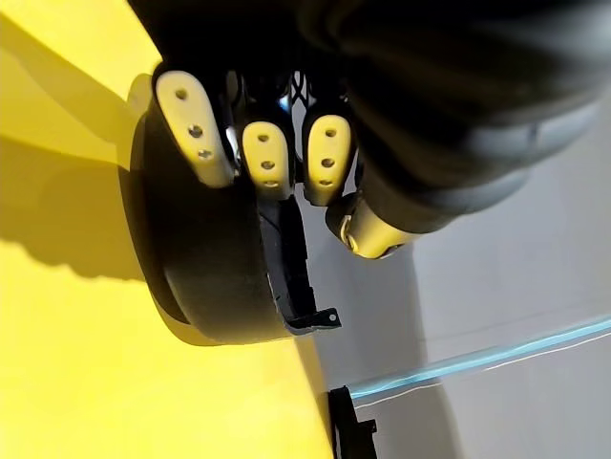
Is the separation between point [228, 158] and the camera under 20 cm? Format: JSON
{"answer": true}
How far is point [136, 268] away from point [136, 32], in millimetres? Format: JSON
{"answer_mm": 134}
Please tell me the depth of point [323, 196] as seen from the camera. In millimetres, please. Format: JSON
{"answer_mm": 105}
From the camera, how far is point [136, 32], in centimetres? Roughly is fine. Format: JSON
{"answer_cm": 16}
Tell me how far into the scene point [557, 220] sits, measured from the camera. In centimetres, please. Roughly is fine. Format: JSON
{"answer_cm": 78}
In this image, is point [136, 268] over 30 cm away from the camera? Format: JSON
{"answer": false}
